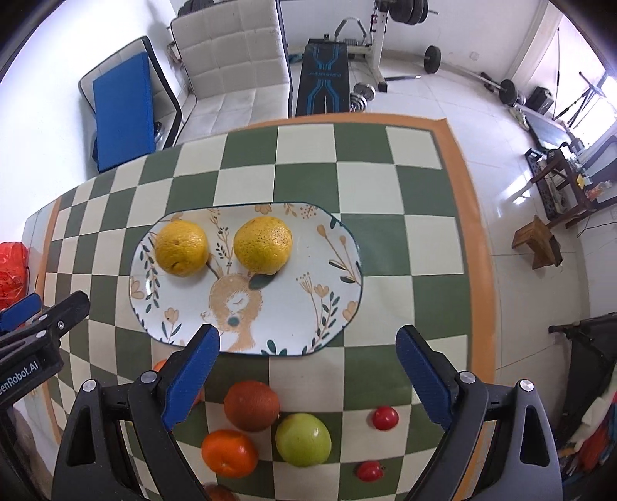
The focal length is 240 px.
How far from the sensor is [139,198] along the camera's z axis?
0.301m

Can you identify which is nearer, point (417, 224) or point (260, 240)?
point (260, 240)

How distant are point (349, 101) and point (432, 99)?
78.8 centimetres

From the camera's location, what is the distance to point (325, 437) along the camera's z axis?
0.603 ft

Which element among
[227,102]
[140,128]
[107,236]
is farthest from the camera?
[227,102]

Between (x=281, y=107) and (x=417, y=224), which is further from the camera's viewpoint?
(x=281, y=107)

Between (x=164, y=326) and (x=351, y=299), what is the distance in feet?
0.708

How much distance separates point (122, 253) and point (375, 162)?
39.0 centimetres

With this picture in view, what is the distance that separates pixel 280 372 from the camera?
23.6 cm

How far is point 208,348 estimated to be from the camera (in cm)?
10.0

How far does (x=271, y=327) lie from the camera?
0.238 meters

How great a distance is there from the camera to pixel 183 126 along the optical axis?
2.383 ft

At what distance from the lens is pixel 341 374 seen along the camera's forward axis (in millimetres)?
232

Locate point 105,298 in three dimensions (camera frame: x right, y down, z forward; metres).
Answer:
(-0.310, 0.058, 0.266)

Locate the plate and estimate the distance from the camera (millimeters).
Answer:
[309,308], 242 millimeters

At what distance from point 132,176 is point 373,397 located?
490mm

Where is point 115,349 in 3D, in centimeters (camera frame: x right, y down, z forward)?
(-28.0, 13.0, 24.8)

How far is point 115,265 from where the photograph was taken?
0.278m
